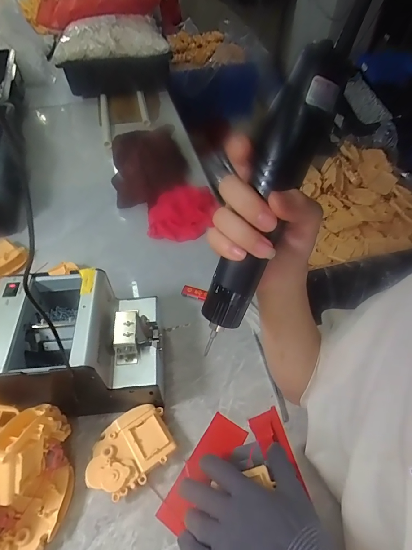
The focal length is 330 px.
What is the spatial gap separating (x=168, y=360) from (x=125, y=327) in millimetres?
112

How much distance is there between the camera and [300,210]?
21.5 cm

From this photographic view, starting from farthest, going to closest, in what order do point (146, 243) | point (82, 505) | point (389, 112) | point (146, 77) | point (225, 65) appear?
point (389, 112), point (225, 65), point (146, 77), point (146, 243), point (82, 505)

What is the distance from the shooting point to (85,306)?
0.357 meters

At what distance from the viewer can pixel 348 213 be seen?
2.643ft

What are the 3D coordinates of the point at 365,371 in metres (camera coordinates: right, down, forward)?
(0.147, 0.089, 0.300)

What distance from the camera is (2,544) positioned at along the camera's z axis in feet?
1.022

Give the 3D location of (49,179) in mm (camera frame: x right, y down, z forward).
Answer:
(-351, -213, 734)

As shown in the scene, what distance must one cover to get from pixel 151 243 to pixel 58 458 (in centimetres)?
37.5

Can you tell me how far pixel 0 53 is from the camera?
3.069ft

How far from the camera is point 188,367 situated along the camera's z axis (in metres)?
0.464

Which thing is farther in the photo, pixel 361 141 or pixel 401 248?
pixel 361 141

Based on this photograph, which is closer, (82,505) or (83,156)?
(82,505)

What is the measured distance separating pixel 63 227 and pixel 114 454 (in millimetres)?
447

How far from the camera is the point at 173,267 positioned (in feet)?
1.941

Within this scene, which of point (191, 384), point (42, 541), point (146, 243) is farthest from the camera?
point (146, 243)

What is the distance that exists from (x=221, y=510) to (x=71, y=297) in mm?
289

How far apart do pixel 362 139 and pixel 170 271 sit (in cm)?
68.4

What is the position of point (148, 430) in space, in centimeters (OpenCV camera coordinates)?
(-6.8, 18.3, 38.5)

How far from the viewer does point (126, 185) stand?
26.51 inches

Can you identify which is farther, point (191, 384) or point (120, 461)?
point (191, 384)

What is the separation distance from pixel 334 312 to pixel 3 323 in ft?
1.232

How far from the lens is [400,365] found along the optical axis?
28.9 centimetres
